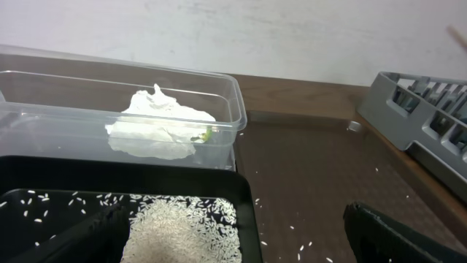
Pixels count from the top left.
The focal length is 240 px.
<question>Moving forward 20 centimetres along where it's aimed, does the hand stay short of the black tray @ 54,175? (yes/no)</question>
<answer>No.</answer>
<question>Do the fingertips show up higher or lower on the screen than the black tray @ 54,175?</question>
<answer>In the photo, the fingertips appear lower than the black tray @ 54,175.</answer>
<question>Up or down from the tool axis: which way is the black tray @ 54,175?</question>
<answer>It's down.</answer>
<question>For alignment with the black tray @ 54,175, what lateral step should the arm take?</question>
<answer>Around 192 millimetres left.</answer>
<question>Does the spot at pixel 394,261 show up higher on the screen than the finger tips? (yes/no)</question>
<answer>No.</answer>
